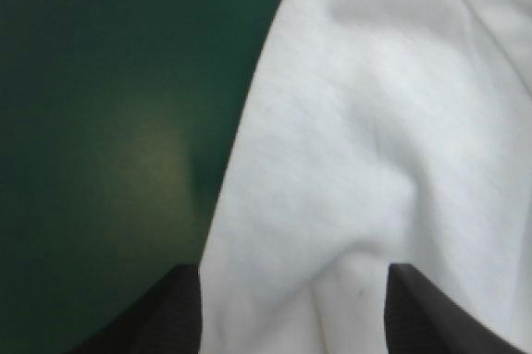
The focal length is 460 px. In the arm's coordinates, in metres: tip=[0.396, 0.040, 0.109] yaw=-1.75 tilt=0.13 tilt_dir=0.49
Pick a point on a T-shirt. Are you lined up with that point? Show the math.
T-shirt: at (370, 162)
Spot straight below the gripper: (302, 259)
Offset right in the picture ≈ 0.021 m
Offset up in the picture ≈ 0.030 m
Picture right, in the arm's axes = (cos(yaw), sin(yaw)) = (cos(-1.75), sin(-1.75)) = (-0.178, -0.984)
Picture up, in the arm's axes = (-sin(yaw), cos(yaw)) = (0.984, -0.178)
Move = offset right × picture right + offset up × picture up = 0.021 × (-0.178, -0.984) + 0.030 × (0.984, -0.178) = (0.026, -0.026) m
New position = tip + move = (0.396, 0.040) + (0.026, -0.026) = (0.422, 0.014) m
Distance to move = √(0.026² + (-0.026)²) = 0.037 m
Lined up (within 0.02 m)? 0.037 ≥ 0.02, so no
